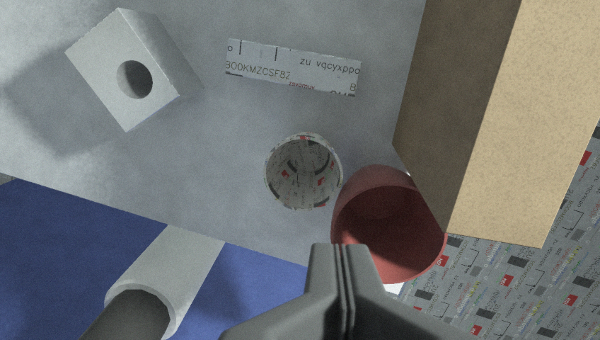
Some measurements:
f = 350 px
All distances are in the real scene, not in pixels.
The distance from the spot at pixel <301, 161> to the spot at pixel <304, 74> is 86 mm.
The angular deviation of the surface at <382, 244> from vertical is 11°.
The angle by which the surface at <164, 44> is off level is 90°.
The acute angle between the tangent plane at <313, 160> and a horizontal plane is 0°.
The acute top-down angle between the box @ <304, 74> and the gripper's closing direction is 9°.
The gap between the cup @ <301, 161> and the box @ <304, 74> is 36 mm.
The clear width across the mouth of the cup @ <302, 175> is 59 mm.
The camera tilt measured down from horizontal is 70°.
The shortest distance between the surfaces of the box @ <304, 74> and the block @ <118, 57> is 30 mm.
